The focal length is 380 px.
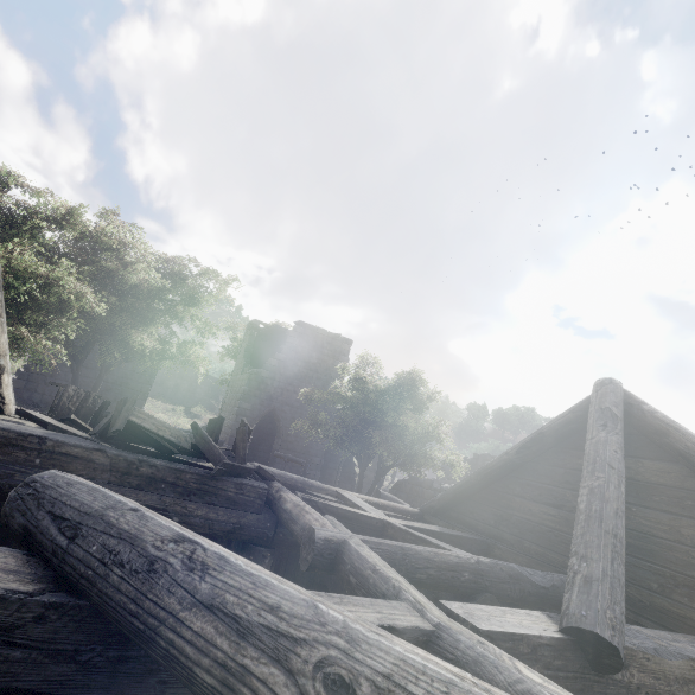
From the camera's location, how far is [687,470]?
530cm

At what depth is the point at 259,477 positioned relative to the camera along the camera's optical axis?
7397 mm

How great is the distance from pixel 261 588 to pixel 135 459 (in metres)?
4.77

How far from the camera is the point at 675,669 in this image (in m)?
3.47

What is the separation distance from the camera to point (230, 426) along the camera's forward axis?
71.6 ft

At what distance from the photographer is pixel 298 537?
4708 millimetres

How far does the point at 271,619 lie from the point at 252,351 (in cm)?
2575

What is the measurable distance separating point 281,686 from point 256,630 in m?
0.19

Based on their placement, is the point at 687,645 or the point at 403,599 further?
the point at 687,645

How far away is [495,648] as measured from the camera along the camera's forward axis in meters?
2.29

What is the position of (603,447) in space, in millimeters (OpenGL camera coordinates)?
(3260, -1284, -4828)

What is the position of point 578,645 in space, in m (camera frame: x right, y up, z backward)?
(1.84, -2.38, -3.04)

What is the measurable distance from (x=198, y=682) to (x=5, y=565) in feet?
4.13

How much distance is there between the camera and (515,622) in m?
3.08

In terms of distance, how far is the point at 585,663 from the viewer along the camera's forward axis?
120 inches

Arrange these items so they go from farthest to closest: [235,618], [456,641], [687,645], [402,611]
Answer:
[687,645] > [402,611] > [456,641] > [235,618]

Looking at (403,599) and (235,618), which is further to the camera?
(403,599)

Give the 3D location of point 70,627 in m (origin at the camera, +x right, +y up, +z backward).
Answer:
(-1.24, -1.26, -1.73)

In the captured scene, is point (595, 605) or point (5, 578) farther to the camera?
point (595, 605)

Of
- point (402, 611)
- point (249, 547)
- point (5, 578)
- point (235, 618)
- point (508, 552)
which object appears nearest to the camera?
point (235, 618)

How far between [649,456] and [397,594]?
16.6 ft

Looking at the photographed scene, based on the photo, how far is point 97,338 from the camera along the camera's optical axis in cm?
1395

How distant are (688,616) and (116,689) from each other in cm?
638
